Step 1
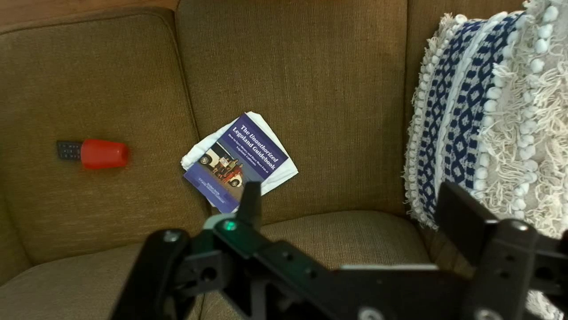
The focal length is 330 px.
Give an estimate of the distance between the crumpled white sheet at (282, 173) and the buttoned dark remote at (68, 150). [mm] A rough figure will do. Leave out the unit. 534
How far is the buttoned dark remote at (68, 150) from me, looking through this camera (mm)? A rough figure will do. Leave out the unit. 811
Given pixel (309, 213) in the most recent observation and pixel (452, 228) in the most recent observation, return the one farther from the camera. pixel (309, 213) in the most recent observation
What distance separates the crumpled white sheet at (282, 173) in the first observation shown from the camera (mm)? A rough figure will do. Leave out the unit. 821
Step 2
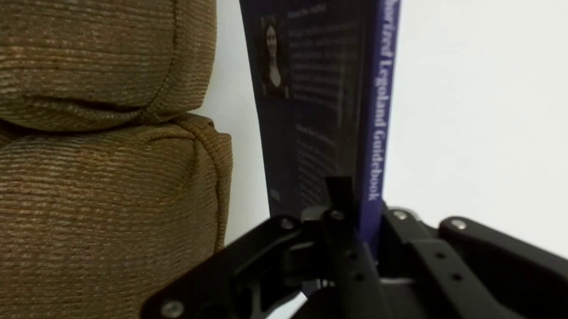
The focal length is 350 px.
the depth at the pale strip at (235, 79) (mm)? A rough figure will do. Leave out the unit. 392
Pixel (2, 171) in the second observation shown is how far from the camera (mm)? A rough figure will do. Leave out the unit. 185
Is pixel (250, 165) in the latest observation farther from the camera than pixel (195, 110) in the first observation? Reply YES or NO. NO
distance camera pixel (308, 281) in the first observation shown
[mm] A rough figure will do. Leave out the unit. 82
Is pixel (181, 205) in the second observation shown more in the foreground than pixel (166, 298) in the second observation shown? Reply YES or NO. NO
